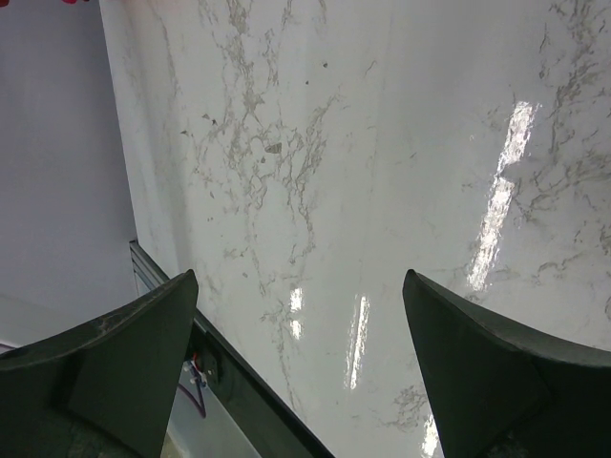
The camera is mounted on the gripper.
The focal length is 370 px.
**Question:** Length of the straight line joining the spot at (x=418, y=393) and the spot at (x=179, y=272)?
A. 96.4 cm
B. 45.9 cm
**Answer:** B. 45.9 cm

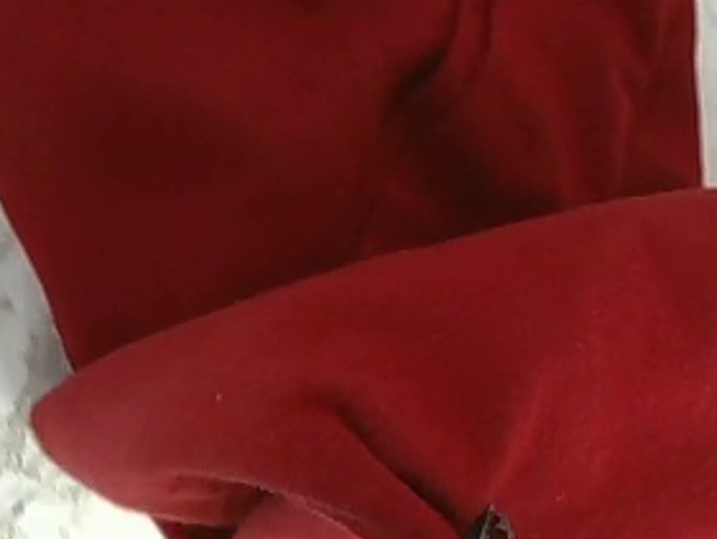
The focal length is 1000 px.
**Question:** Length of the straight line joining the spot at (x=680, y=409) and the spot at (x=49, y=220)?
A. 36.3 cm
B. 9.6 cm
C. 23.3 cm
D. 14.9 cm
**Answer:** D. 14.9 cm

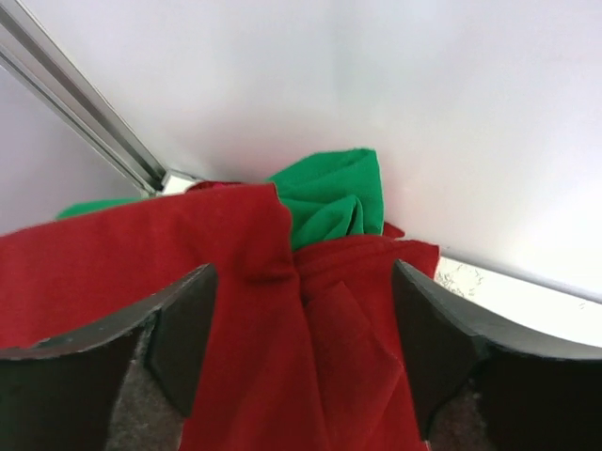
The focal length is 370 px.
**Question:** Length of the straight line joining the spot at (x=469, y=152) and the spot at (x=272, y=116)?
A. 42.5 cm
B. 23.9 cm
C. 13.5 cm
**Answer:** C. 13.5 cm

